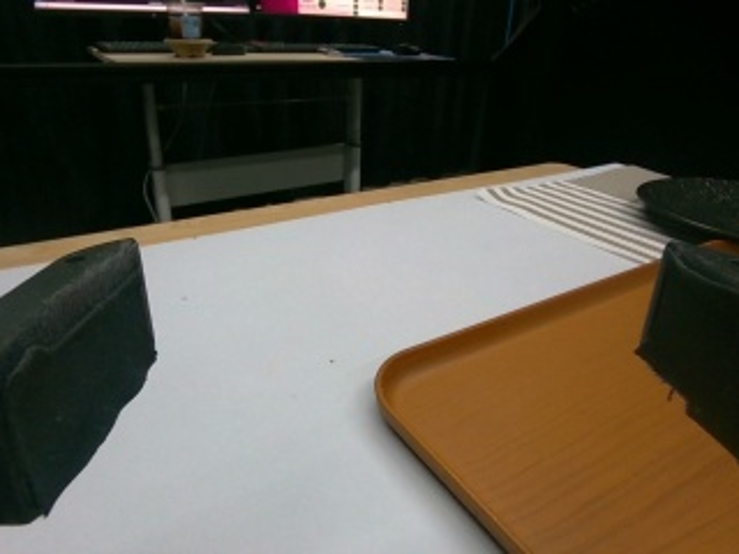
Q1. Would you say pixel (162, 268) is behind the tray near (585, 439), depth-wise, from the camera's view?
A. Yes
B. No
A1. A

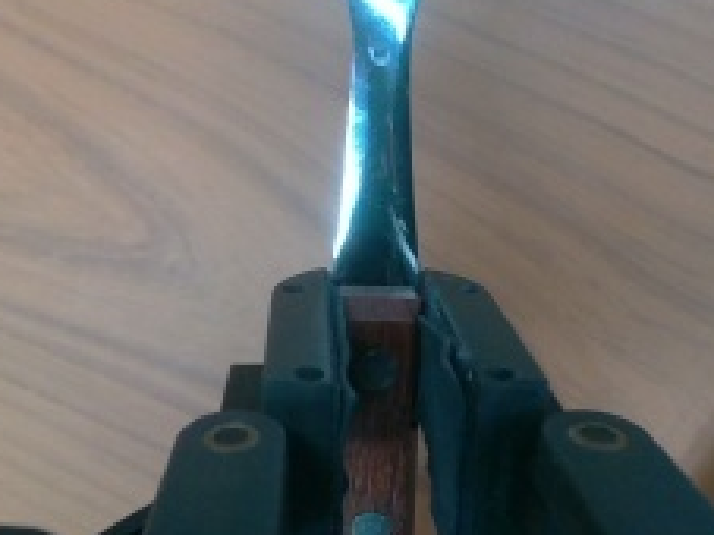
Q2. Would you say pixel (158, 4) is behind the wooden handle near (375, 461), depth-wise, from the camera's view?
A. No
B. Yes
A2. B

